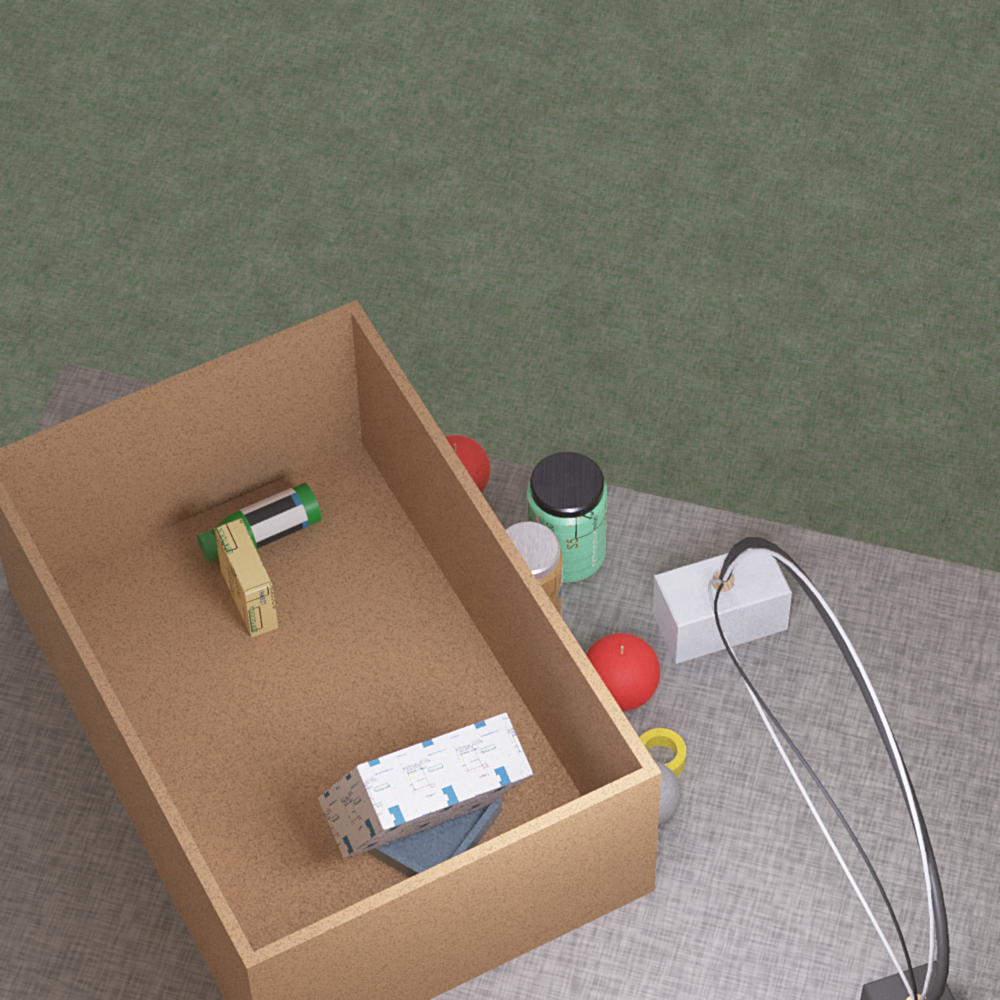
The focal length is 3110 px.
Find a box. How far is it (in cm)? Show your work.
Position in the image: (424, 785)
Opposite edges: (328, 821), (521, 748)
Size in the image = √((521 − 328)² + (821 − 748)²) = 206 px
True size ≈ 19.0 cm
Distance from the camera = focal length × true size / size in the image = 3110 × 19.0 / 206 = 286.8 cm
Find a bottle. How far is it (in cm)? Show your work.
Position in the image: (269, 519)
Opposite edges: (250, 505), (266, 544)
Size in the image = √((266 − 250)² + (544 − 505)²) = 42 px
True size ≈ 4.2 cm
Distance from the camera = focal length × true size / size in the image = 3110 × 4.2 / 42 = 311.0 cm
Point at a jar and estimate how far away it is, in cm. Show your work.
Position in the image: (571, 509)
Opposite edges: (527, 517), (606, 517)
Size in the image = 606 − 527 = 79 px
True size ≈ 7.7 cm
Distance from the camera = focal length × true size / size in the image = 3110 × 7.7 / 79 = 303.1 cm
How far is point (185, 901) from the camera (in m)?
2.813
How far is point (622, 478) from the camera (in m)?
4.006
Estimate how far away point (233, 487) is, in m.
3.140
